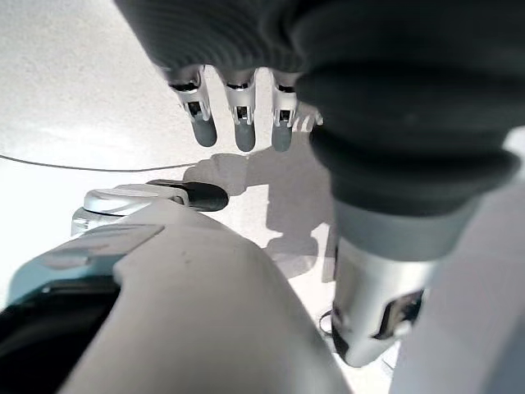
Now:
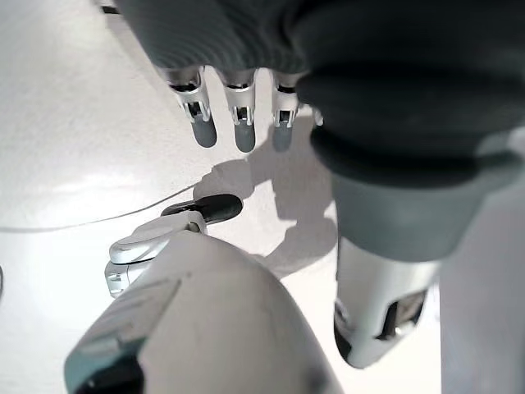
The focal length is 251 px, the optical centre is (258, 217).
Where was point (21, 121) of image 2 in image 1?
[31, 52]
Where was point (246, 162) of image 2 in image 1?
[244, 159]
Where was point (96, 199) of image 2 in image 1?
[83, 151]
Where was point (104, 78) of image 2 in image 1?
[128, 36]
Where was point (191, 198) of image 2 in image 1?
[181, 178]
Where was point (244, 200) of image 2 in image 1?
[231, 197]
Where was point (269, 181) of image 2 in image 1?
[262, 186]
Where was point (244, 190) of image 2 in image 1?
[234, 187]
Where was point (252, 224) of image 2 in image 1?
[233, 223]
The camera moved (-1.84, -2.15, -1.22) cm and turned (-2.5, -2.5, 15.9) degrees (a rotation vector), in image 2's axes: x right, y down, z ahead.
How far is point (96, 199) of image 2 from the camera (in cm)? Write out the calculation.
Same point in image 1: (83, 151)
Lens distortion: small
Corrected for the turn = (83, 151) rotated by (2.5, 2.5, -15.9) degrees = (85, 190)
Disparity in x = 85 − 96 = -11 px
Pixels from centre = 85 − 258 = -173 px
Depth = (focal length × move right − pixels from centre × move ahead) / disparity = (251 × (-1.84) − (-173) × (-1.22)) / (-11) = (-461.84 − 211.06) / (-11) = -672.9 / (-11) = 61.2 cm
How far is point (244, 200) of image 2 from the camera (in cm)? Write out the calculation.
Same point in image 1: (231, 197)
Lens distortion: small
Corrected for the turn = (231, 197) rotated by (2.5, 2.5, -15.9) degrees = (236, 193)
Disparity in x = 236 − 244 = -8 px, too small to triangulate
Depth by eye ≈ 71.2 cm
